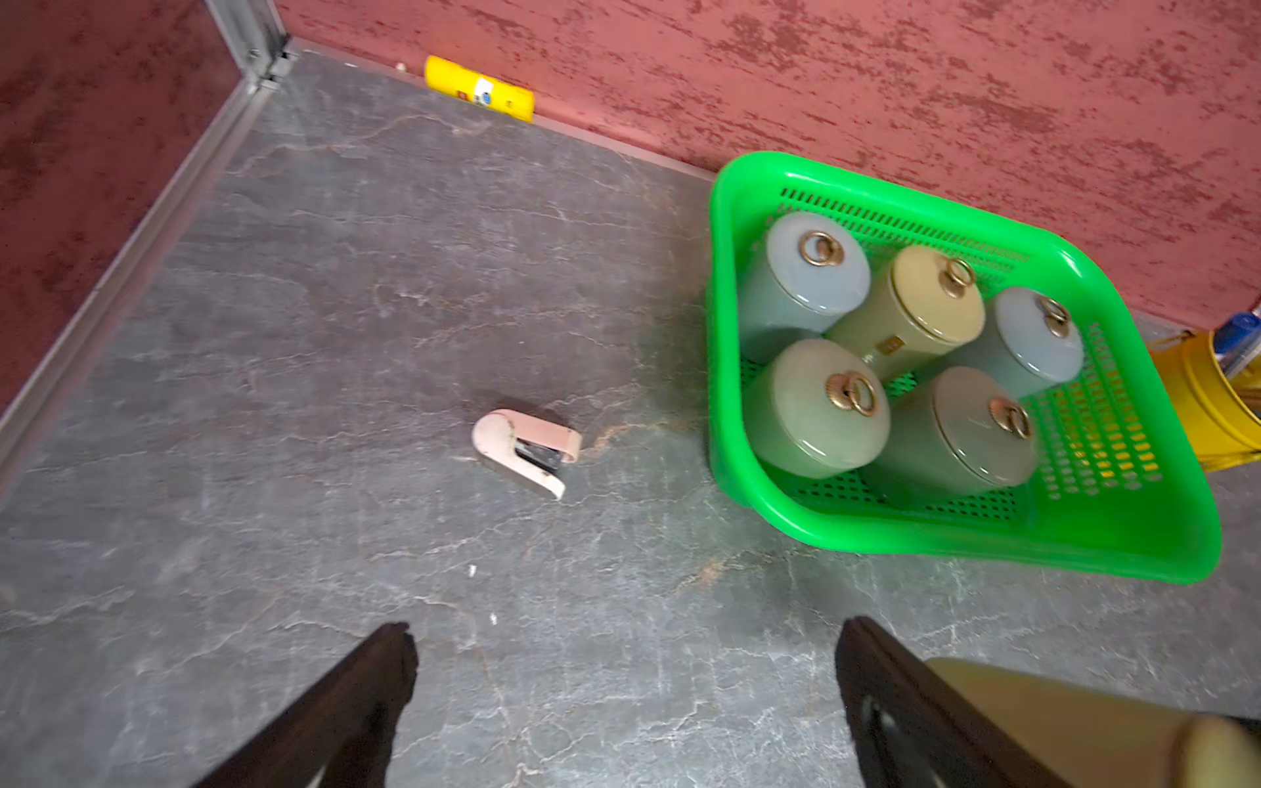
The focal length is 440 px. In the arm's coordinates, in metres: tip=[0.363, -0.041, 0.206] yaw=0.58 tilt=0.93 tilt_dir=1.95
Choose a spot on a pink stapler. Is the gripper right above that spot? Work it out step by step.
Pink stapler: pixel (527, 444)
Where the gripper would land: (543, 623)
Gap right in the image ≈ -0.019 m
Gap up in the image ≈ 0.096 m
Image right, in the arm's axes = (cos(yaw), sin(yaw)) = (cos(0.58), sin(0.58)) = (0.836, 0.548)
Image up, in the arm's axes = (-sin(yaw), cos(yaw)) = (-0.548, 0.836)
Move = gap right × image right + gap up × image up = -0.019 × (0.836, 0.548) + 0.096 × (-0.548, 0.836) = (-0.068, 0.070) m
Goal = tip + move = (0.363, -0.041) + (-0.068, 0.070) = (0.295, 0.029) m
Distance to move = √((-0.068)² + 0.070²) = 0.098 m
Lined up (within 0.02 m)? 0.098 ≥ 0.02, so no
